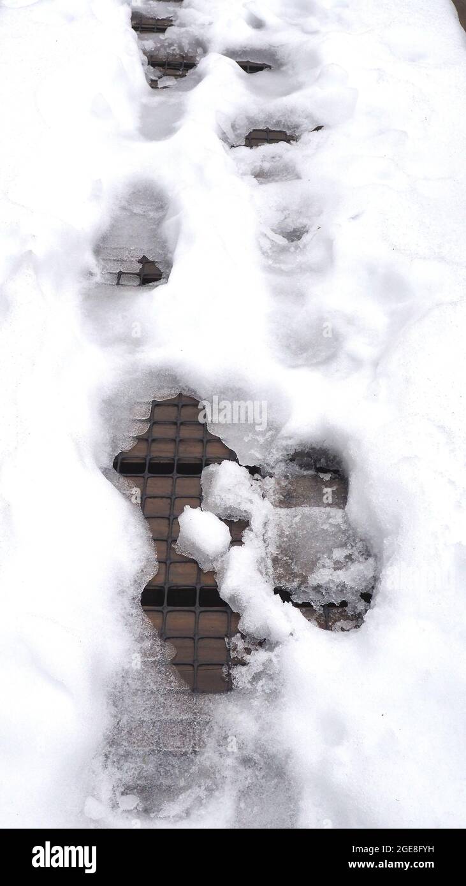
Find the depth of the packed snow chunk seen at (231, 491). (Unit: cm)
96.1 centimetres

Find the depth of point (337, 68). (Unit: cm)
136.5 centimetres

Find the depth of the ice chunk seen at (202, 536). (Unit: cm)
92.6 centimetres

Find the depth of point (150, 187). (Unit: cm)
126.0 centimetres

Find the depth of point (361, 533). (Unit: cm)
93.5 centimetres

